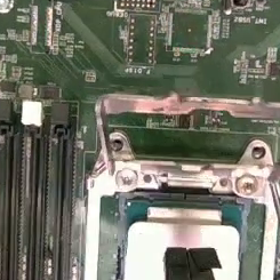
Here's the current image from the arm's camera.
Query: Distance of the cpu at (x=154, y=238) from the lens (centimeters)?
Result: Looks like 17.7 centimeters.
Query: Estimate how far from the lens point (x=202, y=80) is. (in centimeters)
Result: About 17.7 centimeters.
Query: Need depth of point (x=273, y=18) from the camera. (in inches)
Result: I'd estimate 6.8 inches.
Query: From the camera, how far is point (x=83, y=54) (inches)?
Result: I'd estimate 7.0 inches.
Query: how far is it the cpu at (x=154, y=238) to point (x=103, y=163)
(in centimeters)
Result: Approximately 3.5 centimeters.
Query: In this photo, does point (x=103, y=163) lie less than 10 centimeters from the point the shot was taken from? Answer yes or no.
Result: no
